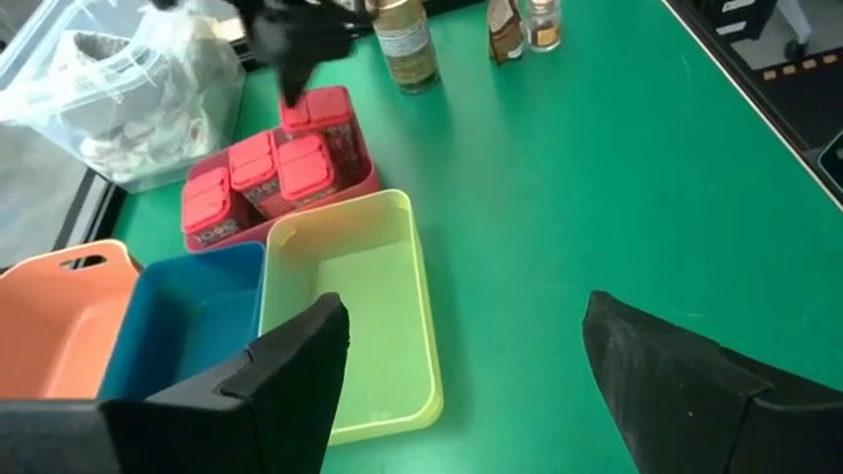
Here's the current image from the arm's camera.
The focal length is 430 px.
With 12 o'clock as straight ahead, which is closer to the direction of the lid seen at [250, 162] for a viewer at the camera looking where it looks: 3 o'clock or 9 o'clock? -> 9 o'clock
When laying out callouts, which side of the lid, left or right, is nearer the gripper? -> right
